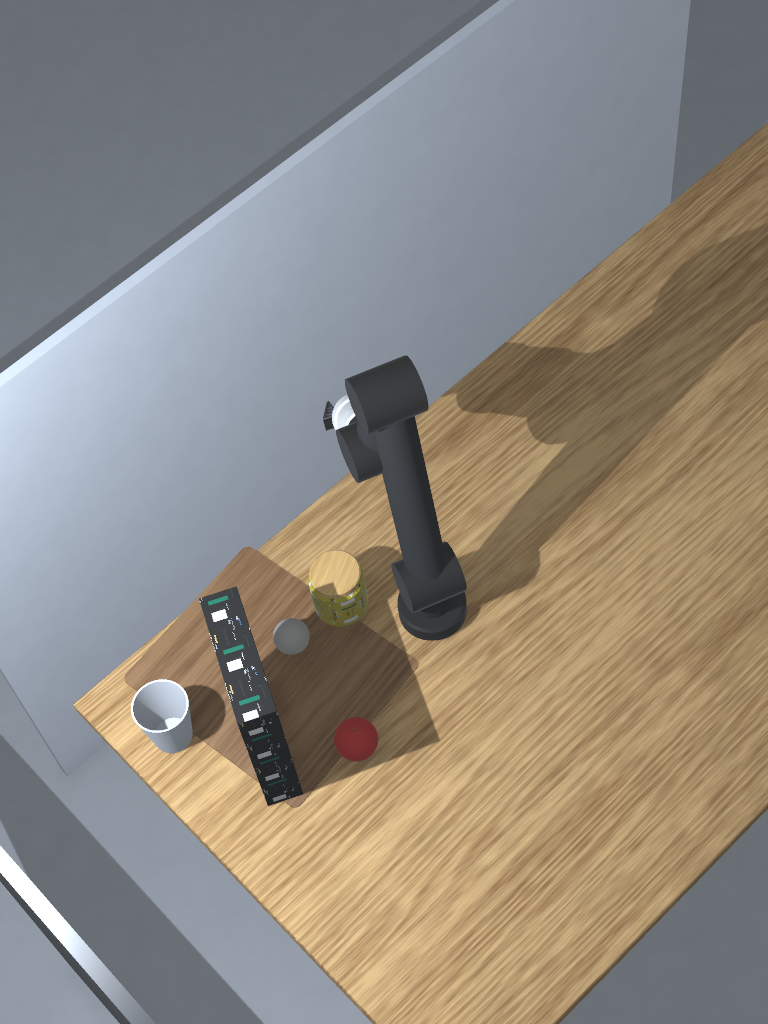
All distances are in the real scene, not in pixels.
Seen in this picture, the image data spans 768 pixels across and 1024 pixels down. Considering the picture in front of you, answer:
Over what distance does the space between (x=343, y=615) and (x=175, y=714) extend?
11.75 inches

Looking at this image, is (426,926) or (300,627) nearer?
(426,926)

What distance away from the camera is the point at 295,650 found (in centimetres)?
260.5

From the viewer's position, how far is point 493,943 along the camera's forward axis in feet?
7.812

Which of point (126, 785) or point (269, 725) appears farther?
point (126, 785)

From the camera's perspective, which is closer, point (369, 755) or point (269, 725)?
point (269, 725)

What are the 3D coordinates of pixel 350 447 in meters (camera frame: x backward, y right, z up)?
(-2.355, -0.047, 0.090)

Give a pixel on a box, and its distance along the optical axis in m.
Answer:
(250,695), 2.275 m

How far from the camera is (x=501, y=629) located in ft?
8.644

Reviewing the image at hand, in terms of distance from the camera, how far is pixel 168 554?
3227 millimetres

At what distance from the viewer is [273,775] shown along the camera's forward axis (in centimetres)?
242.7

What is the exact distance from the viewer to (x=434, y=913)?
241.0cm

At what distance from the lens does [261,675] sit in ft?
7.511

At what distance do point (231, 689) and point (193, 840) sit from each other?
1.205m

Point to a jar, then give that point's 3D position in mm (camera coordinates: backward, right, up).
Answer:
(338, 588), at (-2573, -69, -116)

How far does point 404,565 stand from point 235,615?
314mm

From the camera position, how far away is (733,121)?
427.5cm

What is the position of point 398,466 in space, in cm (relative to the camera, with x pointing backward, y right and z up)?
(-235.5, 2.0, 6.3)

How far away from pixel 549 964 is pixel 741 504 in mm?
812
